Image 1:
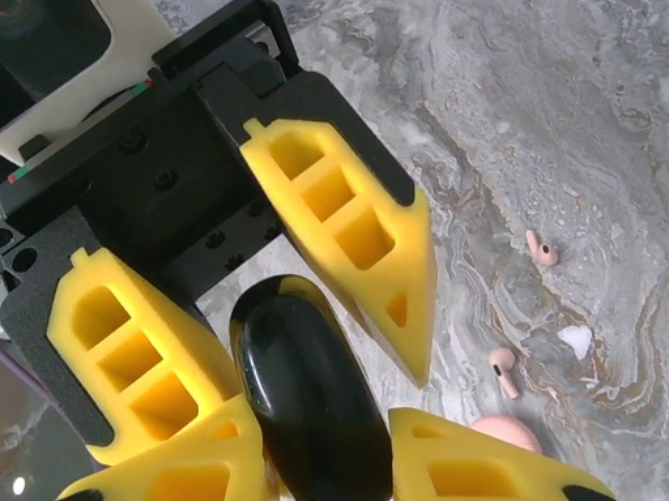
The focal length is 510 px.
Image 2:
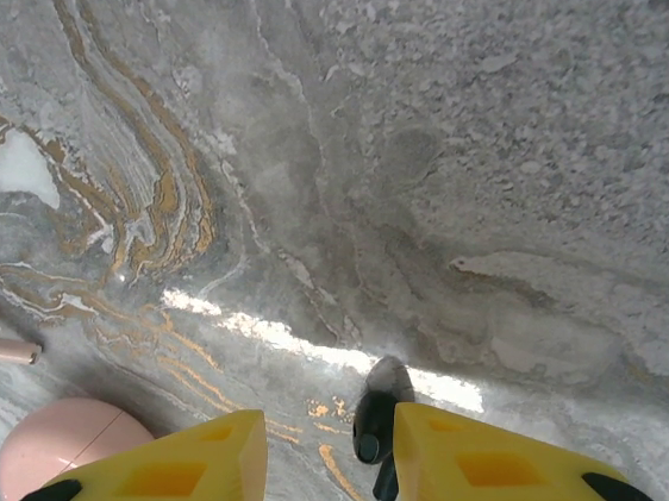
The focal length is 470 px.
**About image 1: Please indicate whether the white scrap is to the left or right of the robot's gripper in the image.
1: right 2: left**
1: right

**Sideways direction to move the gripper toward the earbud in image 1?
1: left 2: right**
2: right

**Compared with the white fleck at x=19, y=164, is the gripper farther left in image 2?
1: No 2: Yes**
1: No

